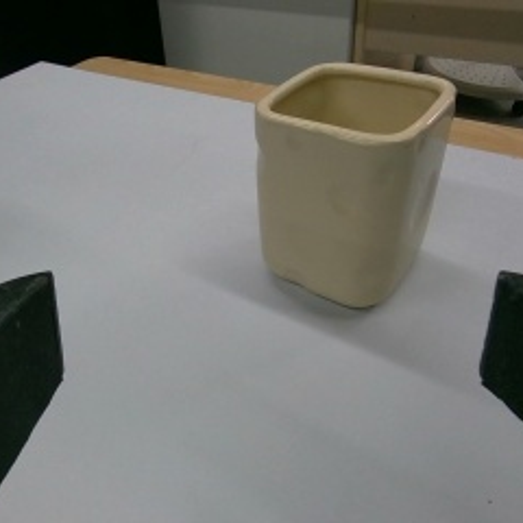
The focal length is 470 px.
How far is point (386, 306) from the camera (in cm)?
26.6
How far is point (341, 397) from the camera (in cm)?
22.5
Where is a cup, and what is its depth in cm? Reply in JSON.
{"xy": [351, 96], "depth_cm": 26.6}
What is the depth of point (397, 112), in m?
0.255
